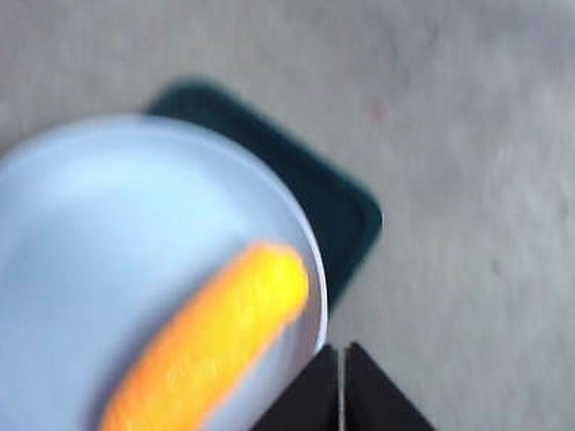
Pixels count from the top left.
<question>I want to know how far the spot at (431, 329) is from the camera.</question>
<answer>16.2 in</answer>
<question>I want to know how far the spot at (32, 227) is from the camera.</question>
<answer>15.4 in</answer>
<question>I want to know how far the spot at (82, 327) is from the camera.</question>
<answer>14.8 in</answer>
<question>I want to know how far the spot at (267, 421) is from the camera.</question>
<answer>3.6 in</answer>
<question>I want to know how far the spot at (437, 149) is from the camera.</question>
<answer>18.4 in</answer>
